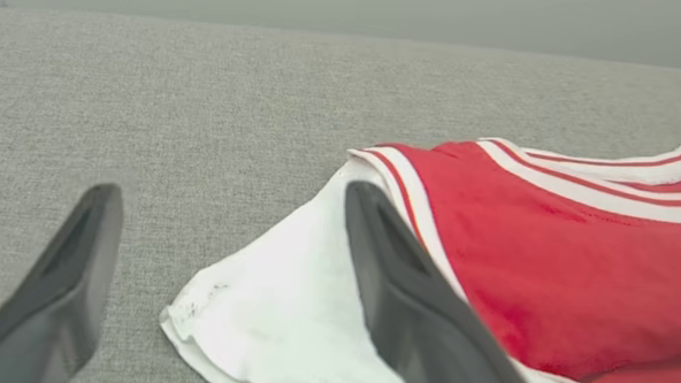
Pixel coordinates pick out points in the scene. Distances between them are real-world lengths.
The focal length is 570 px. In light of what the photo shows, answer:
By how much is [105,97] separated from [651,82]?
37.4cm

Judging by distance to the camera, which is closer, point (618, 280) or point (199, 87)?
point (618, 280)

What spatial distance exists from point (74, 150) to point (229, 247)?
3.58 inches

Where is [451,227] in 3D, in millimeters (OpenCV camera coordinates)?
(43, 14, 244)

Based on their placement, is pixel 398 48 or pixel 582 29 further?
pixel 582 29

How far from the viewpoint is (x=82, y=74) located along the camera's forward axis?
0.290m

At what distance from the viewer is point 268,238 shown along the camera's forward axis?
0.742ft

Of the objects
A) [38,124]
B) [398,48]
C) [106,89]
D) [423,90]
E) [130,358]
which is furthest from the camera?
[398,48]

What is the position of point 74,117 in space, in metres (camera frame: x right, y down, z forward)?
(-0.132, -0.037, 0.260)

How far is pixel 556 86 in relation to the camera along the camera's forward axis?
395 millimetres

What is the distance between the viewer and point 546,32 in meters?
0.648

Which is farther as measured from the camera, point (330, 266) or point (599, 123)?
point (599, 123)

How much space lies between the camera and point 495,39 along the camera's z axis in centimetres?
64.7

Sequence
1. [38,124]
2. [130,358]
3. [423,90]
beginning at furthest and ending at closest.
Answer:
[423,90]
[38,124]
[130,358]

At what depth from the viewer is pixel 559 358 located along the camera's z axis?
0.690 ft

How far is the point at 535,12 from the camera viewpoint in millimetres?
630

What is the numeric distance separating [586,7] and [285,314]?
55.7 centimetres

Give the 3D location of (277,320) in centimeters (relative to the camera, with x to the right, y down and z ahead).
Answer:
(-2.2, 4.5, 20.1)

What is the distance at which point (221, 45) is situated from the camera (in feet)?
1.154

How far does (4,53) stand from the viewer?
0.293m

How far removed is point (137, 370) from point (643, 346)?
16.6 centimetres

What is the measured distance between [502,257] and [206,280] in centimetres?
11.5

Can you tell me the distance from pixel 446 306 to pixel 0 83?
27.8 centimetres
